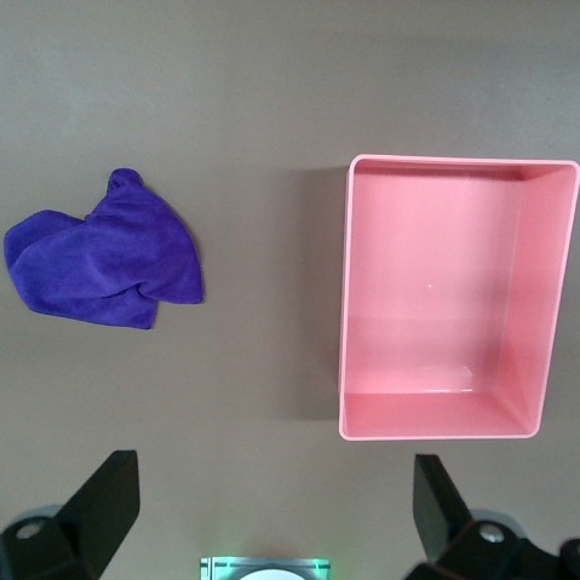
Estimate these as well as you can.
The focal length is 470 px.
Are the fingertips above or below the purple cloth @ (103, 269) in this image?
Below.
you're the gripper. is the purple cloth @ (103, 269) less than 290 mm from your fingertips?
No.
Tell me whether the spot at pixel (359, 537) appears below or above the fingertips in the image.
Below.
